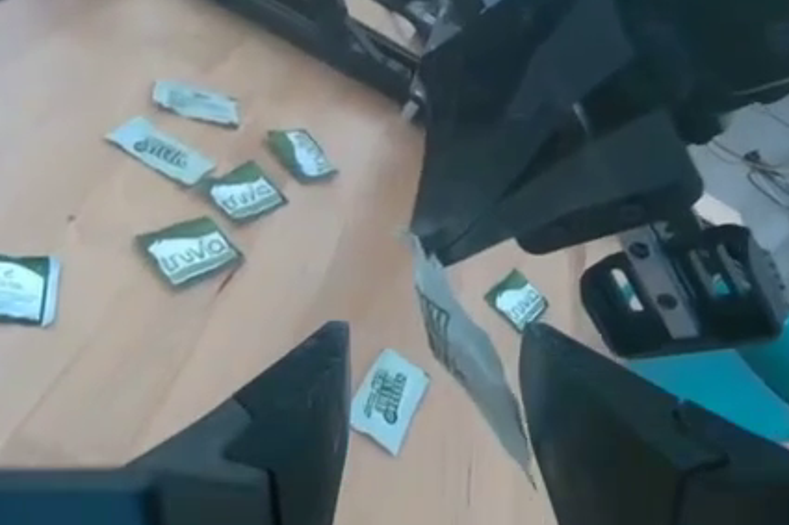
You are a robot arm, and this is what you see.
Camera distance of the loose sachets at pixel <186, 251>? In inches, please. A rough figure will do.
13 inches

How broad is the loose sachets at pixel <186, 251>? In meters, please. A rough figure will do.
0.05 meters

